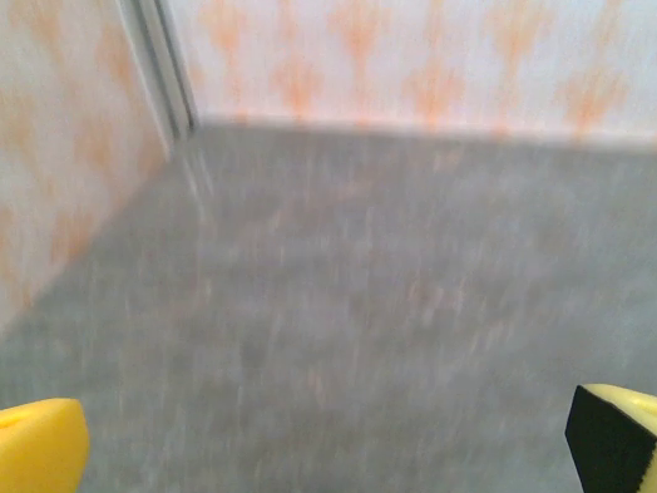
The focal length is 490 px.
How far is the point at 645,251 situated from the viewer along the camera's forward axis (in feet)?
1.127

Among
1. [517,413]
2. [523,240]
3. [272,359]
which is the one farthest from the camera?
[523,240]

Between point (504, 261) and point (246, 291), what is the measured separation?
183 millimetres

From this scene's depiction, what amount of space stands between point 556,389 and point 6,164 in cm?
41.7

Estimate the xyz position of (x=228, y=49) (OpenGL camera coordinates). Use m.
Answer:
(-0.105, 0.208, -0.511)

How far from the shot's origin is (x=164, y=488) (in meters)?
0.250

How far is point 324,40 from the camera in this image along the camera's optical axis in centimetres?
47.7

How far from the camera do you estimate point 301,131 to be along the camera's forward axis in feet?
1.684

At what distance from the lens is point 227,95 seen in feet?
1.792

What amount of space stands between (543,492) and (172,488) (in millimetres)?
180

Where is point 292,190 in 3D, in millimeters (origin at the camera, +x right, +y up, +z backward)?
(-32, 50, -435)

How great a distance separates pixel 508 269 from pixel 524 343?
2.48 inches

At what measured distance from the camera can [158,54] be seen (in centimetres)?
51.2

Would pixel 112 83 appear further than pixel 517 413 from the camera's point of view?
Yes

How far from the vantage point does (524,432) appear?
25.6cm

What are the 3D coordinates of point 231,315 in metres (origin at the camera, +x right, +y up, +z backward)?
(-0.065, -0.046, -0.332)

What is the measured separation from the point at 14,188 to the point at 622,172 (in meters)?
0.502

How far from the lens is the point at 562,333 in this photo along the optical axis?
300 millimetres

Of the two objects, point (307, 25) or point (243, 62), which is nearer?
point (307, 25)

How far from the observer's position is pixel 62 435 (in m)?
0.087

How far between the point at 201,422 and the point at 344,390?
0.268 ft

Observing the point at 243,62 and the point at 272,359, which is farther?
the point at 243,62

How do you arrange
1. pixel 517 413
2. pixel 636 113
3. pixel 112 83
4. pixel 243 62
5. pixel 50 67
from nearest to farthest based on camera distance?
pixel 517 413, pixel 50 67, pixel 636 113, pixel 112 83, pixel 243 62
